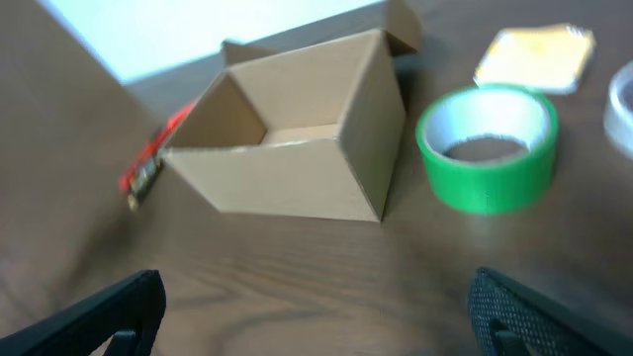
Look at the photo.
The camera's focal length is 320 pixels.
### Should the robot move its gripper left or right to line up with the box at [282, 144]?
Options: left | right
left

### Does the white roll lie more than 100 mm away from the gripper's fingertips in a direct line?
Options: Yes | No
Yes

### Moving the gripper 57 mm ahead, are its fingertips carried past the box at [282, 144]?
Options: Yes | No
No

